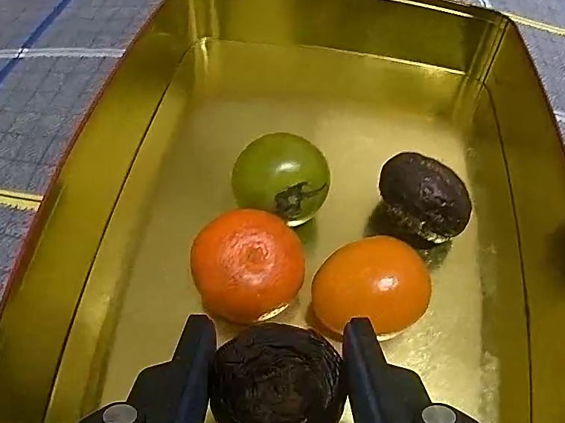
### Does dragging the dark brown round fruit at (425, 198) rightward take it away from the middle of the image?
A: yes
B: no
A

### A sideways reach starts at the dark brown round fruit at (425, 198) and ends at the green fruit at (281, 175). Which image direction is that, right or left?
A: left
B: right
A

